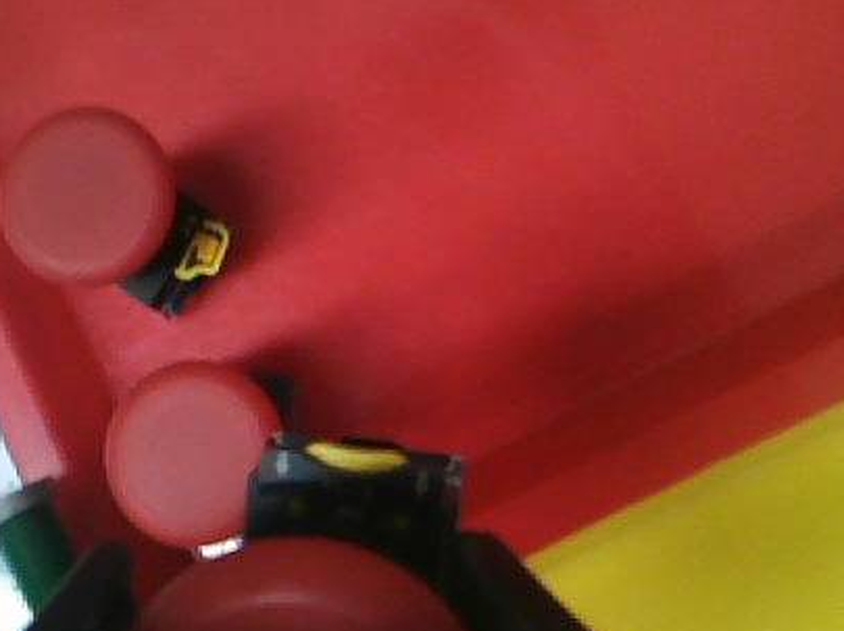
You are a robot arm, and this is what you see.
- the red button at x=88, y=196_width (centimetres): 4
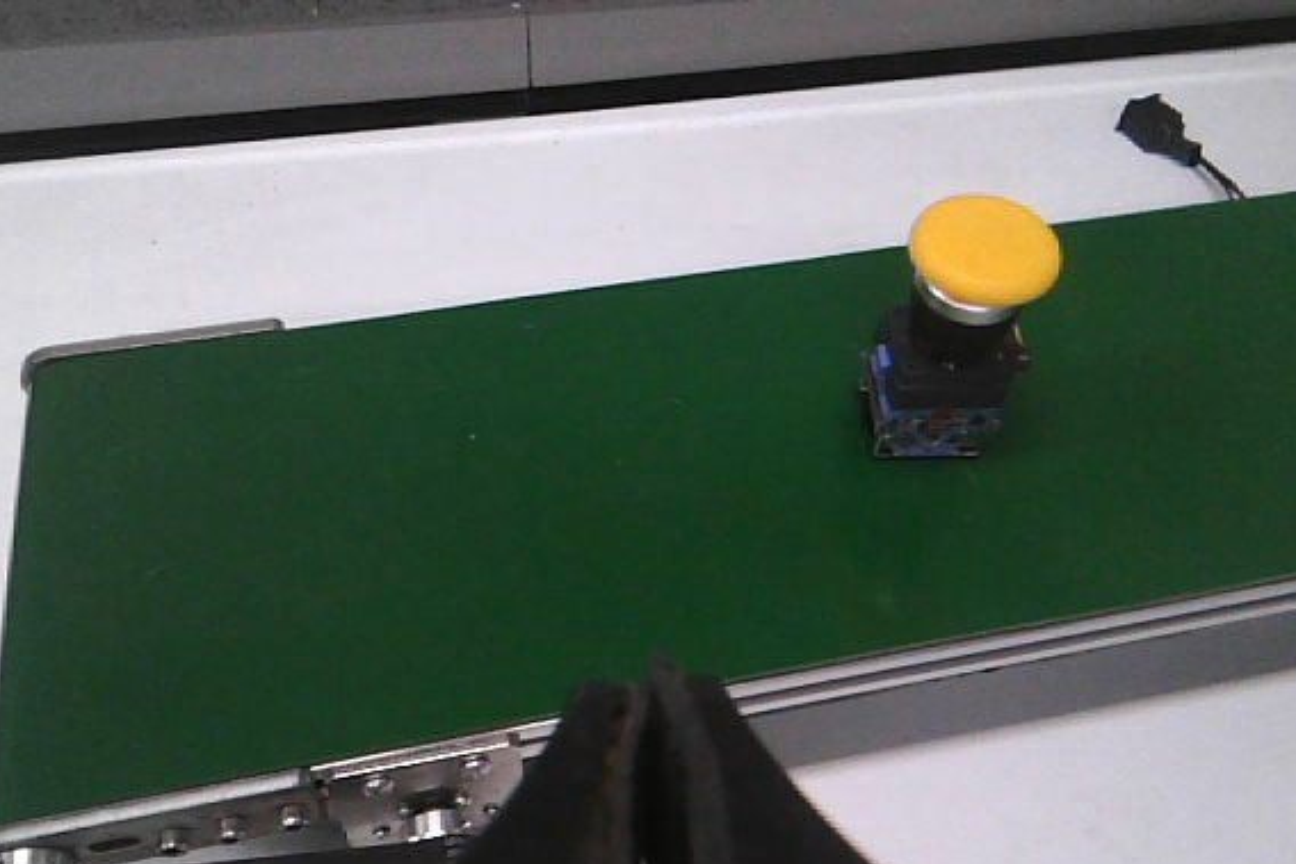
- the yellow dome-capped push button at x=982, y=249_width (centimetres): 4
